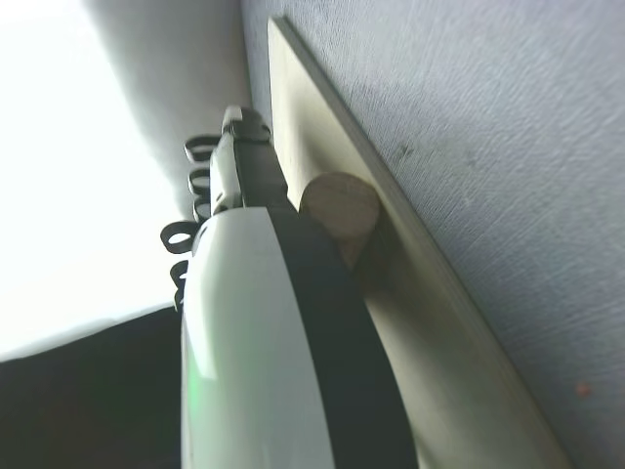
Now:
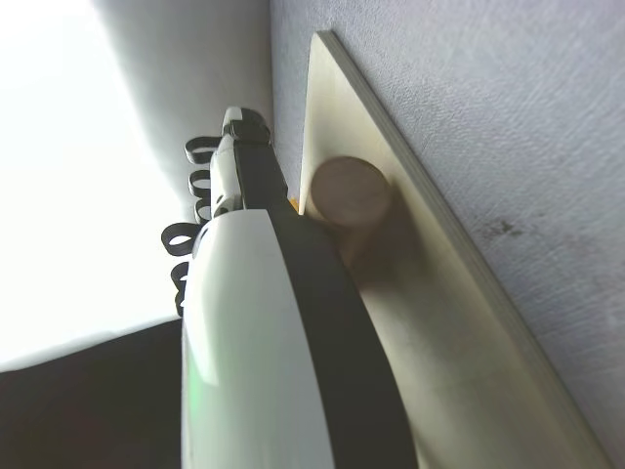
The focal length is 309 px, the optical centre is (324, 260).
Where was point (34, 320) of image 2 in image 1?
[37, 308]
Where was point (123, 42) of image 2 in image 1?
[112, 38]
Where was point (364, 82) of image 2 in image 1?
[307, 58]
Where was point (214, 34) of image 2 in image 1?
[193, 29]
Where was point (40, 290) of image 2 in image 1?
[42, 277]
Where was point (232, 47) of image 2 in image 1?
[210, 40]
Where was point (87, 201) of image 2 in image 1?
[84, 188]
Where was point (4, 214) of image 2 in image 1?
[8, 201]
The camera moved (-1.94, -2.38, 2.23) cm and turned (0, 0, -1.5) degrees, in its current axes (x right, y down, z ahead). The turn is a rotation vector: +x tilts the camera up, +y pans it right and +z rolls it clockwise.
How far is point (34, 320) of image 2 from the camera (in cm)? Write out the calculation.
Same point in image 1: (37, 308)
Lens distortion: too large to triangulate
Estimated depth ~ 39.2 cm
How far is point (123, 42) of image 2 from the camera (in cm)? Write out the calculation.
Same point in image 1: (112, 38)
Lens distortion: too large to triangulate
Estimated depth ~ 18.2 cm
